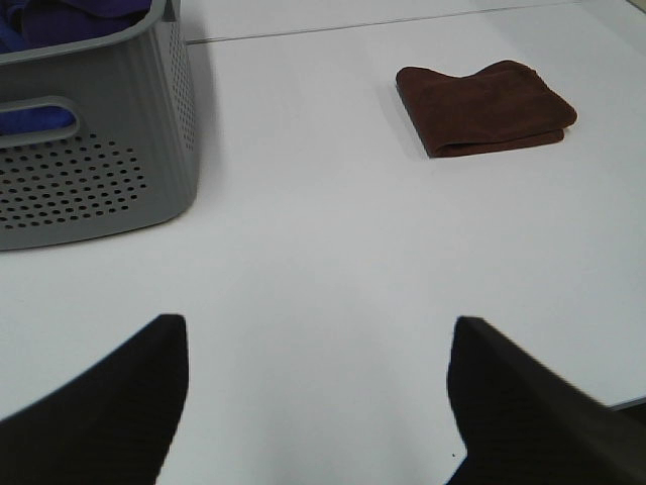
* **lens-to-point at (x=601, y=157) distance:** 0.537 meters
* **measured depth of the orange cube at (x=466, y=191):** not in this picture
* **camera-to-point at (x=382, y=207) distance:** 0.486 meters
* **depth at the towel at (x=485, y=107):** 0.576 meters
